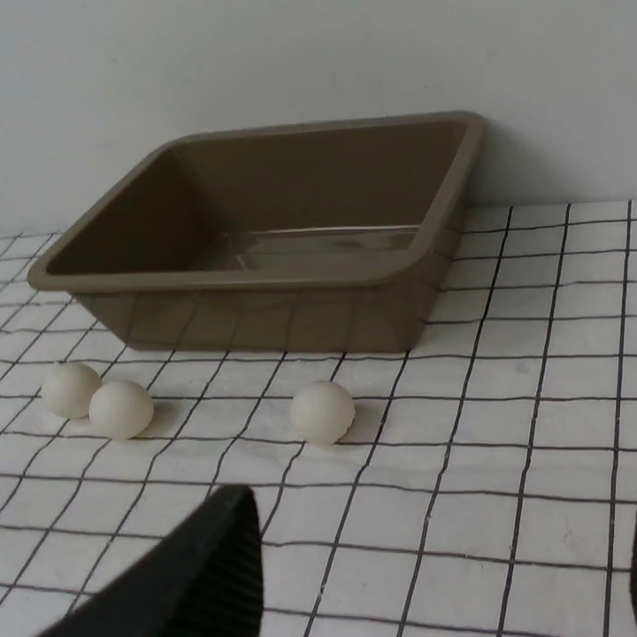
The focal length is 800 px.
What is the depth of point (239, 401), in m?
0.555
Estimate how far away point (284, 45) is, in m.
0.652
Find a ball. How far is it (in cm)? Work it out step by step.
Pixel: (324, 403)
Opposite edges: (299, 434), (344, 388)
Apparent span = sqrt((344 - 299)^2 + (434 - 388)^2) = 64 px
Real span: about 3.9 cm
Depth = focal length * real span / apparent span = 800 * 3.9 / 64 = 48.8 cm
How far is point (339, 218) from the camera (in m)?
0.715
